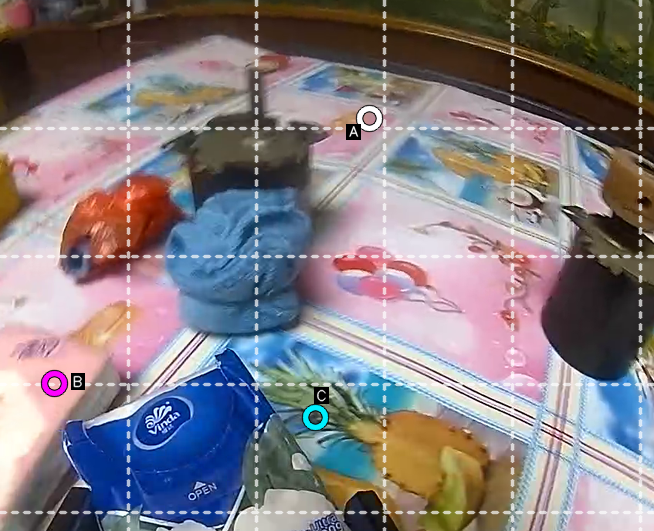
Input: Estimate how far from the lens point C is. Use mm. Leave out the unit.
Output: 169
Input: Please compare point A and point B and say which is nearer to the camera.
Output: point B
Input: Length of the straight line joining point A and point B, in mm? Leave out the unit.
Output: 358
